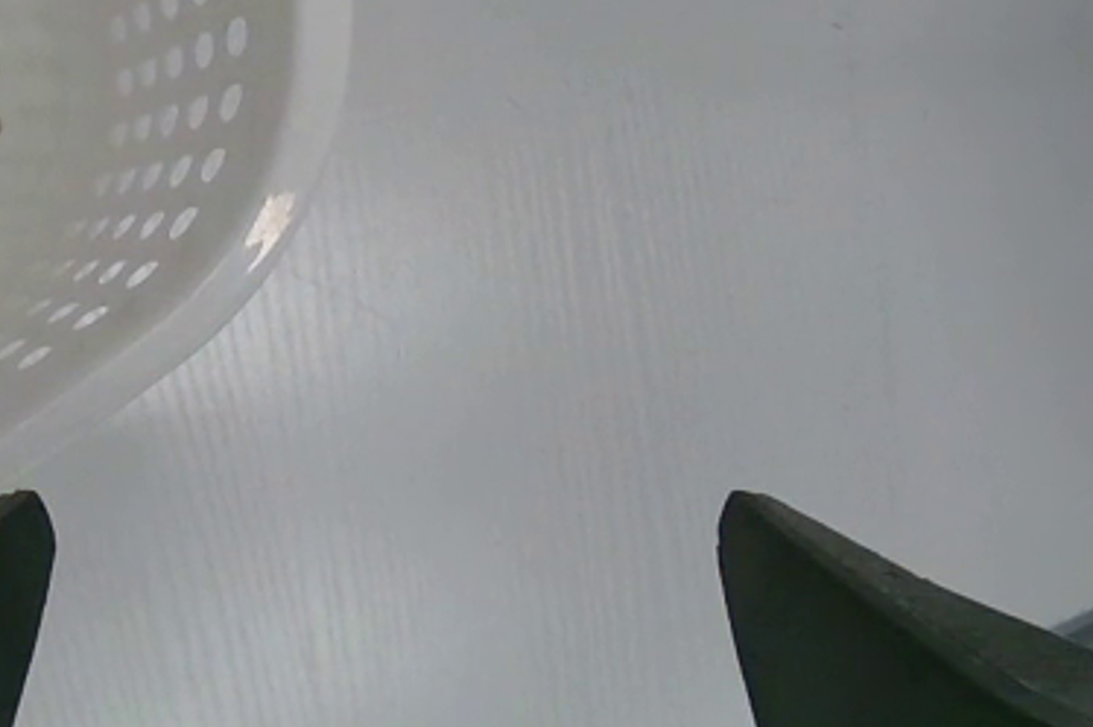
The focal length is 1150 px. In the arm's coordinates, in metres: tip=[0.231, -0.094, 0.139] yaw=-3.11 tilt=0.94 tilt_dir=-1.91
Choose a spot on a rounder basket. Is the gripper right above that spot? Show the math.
Rounder basket: pixel (182, 21)
Going straight down, the gripper lands at: (141, 446)
Offset right in the picture ≈ -0.003 m
Offset up in the picture ≈ 0.085 m
Picture right, in the arm's axes = (cos(yaw), sin(yaw)) = (cos(-3.11), sin(-3.11)) = (-1.000, -0.032)
Picture up, in the arm's axes = (-sin(yaw), cos(yaw)) = (0.032, -1.000)
Move = offset right * picture right + offset up * picture up = -0.003 * (-1.000, -0.032) + 0.085 * (0.032, -1.000) = (0.006, -0.085) m
Goal = tip + move = (0.231, -0.094) + (0.006, -0.085) = (0.237, -0.179) m
Distance to move = sqrt(0.006^2 + (-0.085)^2) = 0.085 m
Lined up (within 0.02 m)? 0.085 >= 0.02, so no
